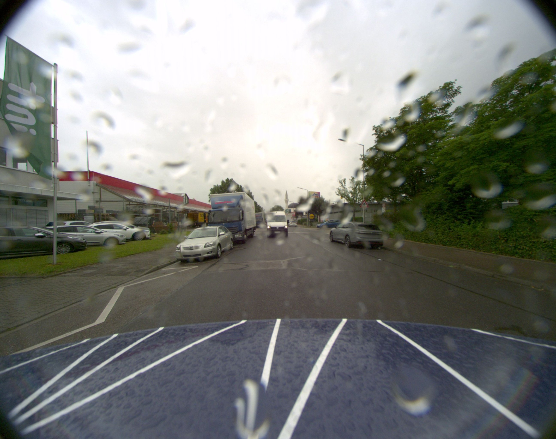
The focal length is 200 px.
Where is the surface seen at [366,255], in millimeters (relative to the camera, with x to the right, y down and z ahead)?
(4577, 1761, 10229)

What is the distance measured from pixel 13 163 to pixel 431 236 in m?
30.2

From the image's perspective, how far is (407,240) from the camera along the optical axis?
12.6 metres

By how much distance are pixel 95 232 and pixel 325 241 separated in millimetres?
15270

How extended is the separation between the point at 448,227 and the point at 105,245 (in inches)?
765

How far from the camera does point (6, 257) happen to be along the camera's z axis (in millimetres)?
8224

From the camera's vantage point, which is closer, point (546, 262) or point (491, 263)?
point (546, 262)

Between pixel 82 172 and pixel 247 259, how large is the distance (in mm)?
34038

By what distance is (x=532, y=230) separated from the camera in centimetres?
651

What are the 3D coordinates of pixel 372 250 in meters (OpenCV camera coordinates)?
(5.12, 1.59, 10.65)

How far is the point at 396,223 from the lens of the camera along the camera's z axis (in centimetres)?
1683

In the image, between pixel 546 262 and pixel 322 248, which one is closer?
pixel 546 262

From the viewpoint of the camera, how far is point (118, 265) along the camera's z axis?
773cm

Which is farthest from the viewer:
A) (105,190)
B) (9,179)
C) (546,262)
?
(105,190)

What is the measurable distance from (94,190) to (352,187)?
3988 centimetres

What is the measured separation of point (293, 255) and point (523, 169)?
1089 cm

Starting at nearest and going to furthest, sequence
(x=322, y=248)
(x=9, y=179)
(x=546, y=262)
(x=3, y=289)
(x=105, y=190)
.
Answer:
(x=3, y=289) < (x=546, y=262) < (x=322, y=248) < (x=9, y=179) < (x=105, y=190)

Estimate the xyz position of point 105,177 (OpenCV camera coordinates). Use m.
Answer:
(-27.01, -6.90, 30.36)

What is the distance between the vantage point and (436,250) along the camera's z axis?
9.94 m

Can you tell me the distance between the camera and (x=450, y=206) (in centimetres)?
987

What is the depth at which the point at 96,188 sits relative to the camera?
1136 inches

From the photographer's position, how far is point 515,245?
22.9 feet

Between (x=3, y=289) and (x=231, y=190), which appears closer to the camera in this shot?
(x=3, y=289)
